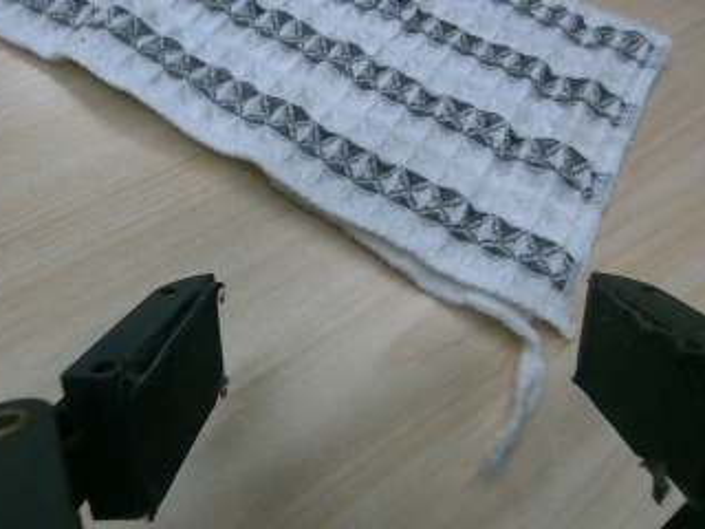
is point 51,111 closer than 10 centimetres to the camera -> No
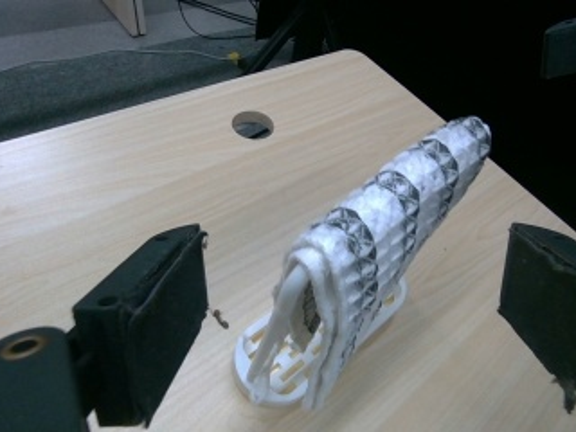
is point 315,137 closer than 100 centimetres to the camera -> Yes
